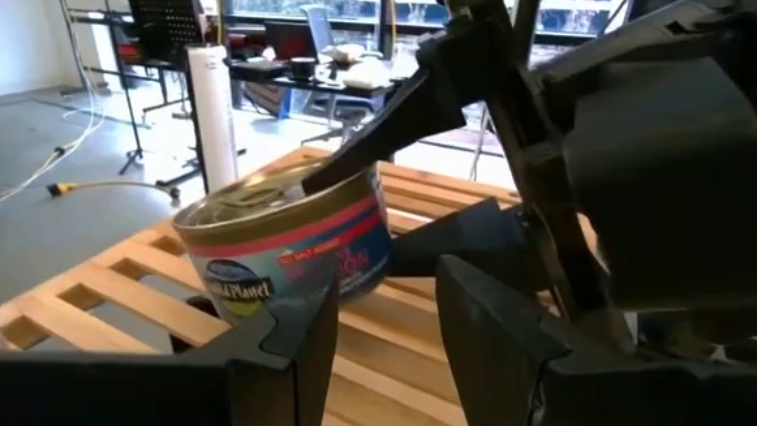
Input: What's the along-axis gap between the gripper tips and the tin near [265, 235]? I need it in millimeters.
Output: Around 44 millimeters
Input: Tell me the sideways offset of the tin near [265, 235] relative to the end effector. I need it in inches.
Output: 1.6 inches left
